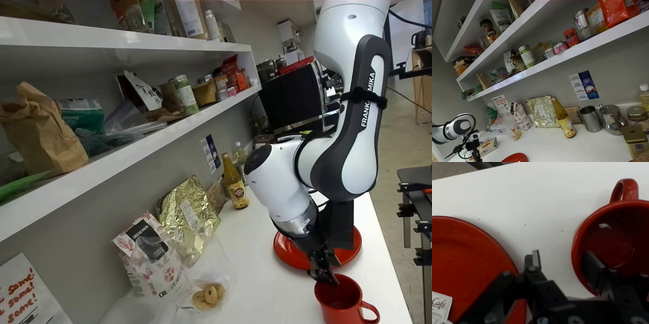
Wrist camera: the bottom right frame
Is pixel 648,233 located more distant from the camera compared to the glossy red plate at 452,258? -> No.
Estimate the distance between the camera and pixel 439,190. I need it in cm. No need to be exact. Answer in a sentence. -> That's 25 cm.
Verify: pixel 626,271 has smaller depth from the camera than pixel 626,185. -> No.
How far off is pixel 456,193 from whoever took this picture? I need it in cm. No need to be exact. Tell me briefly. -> 25 cm from the camera.
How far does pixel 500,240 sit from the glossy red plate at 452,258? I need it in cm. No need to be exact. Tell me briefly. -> About 9 cm.
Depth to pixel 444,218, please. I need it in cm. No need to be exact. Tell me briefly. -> About 23 cm.
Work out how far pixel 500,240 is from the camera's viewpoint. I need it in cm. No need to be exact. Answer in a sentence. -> It's about 25 cm away.
